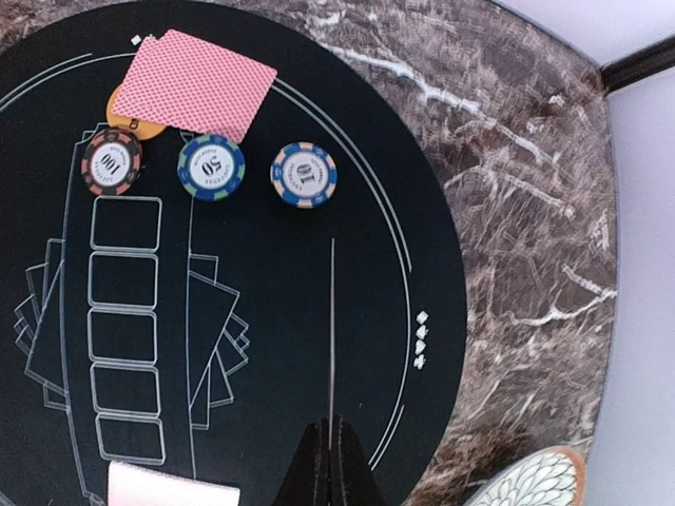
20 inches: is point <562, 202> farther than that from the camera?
No.
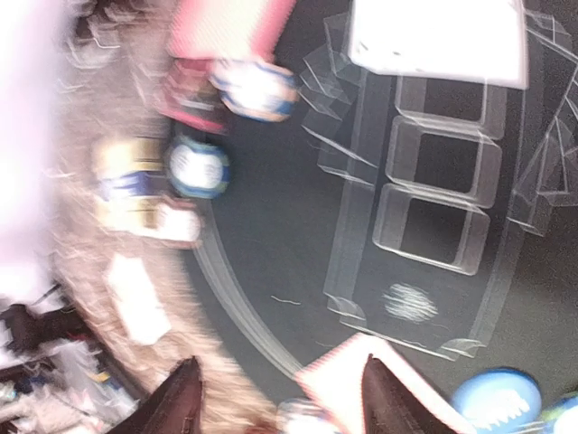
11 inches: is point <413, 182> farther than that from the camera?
No.
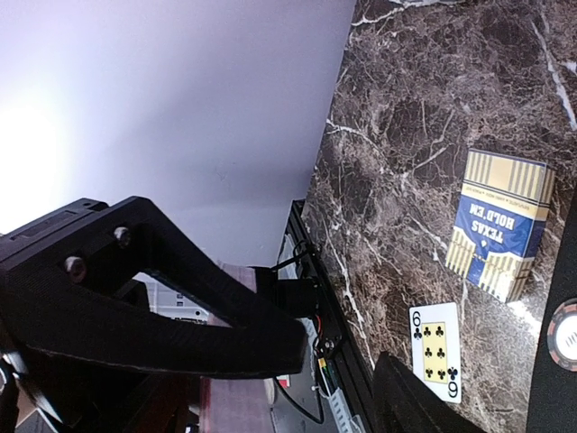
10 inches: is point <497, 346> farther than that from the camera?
No.
